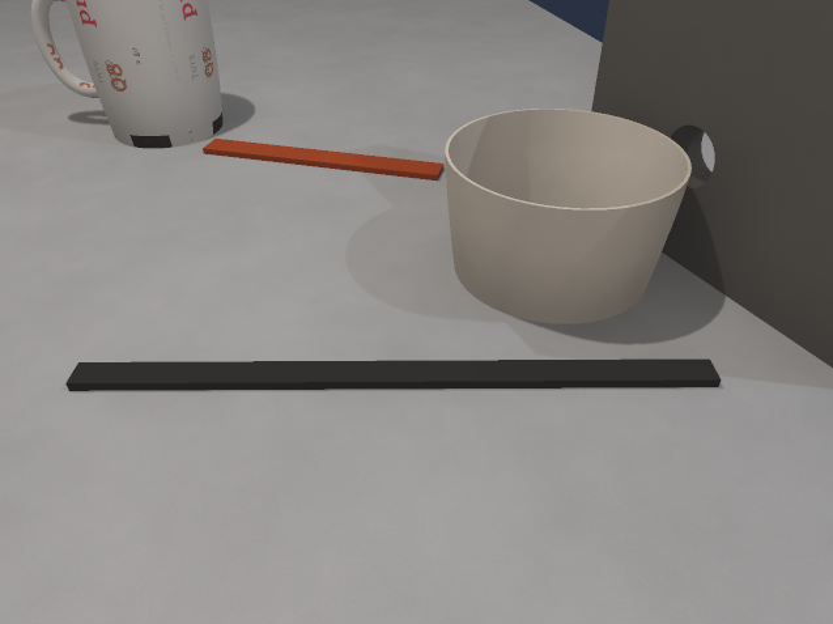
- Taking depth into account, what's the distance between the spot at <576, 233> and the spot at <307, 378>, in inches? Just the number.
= 4.6
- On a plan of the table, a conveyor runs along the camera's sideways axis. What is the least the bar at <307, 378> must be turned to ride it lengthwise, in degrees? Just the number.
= 0
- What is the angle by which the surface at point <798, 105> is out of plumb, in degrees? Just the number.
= 0
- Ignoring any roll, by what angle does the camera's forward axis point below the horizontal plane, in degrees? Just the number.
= 38
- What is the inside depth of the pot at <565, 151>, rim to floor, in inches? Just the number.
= 2.2
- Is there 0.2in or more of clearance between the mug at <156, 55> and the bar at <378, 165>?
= Yep
